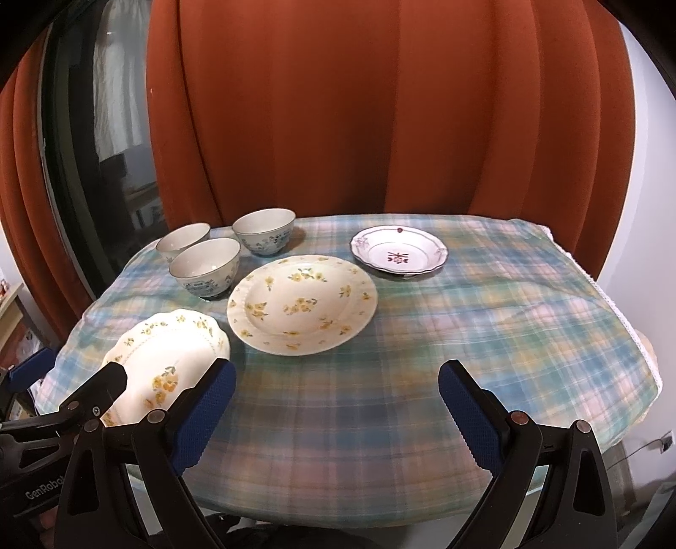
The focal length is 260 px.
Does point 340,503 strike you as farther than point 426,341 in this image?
No

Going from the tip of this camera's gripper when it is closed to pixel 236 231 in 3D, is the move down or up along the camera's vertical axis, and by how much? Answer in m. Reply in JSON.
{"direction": "up", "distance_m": 0.143}

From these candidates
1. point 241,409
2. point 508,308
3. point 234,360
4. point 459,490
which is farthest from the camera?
point 508,308

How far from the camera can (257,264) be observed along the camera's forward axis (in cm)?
49.0

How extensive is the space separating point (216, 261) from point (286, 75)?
16.32 inches

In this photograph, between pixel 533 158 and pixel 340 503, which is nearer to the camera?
pixel 340 503

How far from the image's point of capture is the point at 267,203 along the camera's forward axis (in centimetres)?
62.2

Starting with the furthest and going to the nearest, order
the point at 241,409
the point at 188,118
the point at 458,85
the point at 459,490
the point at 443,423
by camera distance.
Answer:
the point at 188,118, the point at 458,85, the point at 241,409, the point at 443,423, the point at 459,490

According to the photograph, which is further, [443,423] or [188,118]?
[188,118]

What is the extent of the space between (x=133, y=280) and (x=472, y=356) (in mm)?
674

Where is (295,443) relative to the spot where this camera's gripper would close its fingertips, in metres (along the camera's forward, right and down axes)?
(0.094, -0.041, 0.116)

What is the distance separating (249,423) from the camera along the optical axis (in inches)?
9.41

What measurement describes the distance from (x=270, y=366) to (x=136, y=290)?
1.262 ft

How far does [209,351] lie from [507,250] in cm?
61.8

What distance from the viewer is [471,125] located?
0.463 metres

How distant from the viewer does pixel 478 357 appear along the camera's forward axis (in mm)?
292

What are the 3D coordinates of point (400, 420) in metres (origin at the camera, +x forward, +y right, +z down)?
(0.238, 0.066, 0.135)

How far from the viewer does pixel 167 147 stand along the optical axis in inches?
19.44

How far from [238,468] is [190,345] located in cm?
18.4

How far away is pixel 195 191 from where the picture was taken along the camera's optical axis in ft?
1.859

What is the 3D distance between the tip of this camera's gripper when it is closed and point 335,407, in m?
0.155

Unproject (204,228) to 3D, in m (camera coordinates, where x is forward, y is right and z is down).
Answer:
(0.499, -0.283, -0.131)

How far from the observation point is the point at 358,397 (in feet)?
0.870

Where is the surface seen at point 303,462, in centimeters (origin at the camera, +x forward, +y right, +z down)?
(20.7, -3.1, 16.5)

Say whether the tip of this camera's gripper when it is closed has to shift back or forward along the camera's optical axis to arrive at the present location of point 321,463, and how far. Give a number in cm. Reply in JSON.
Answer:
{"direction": "forward", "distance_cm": 7.8}

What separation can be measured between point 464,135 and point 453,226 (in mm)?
232

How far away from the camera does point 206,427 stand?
0.247 feet
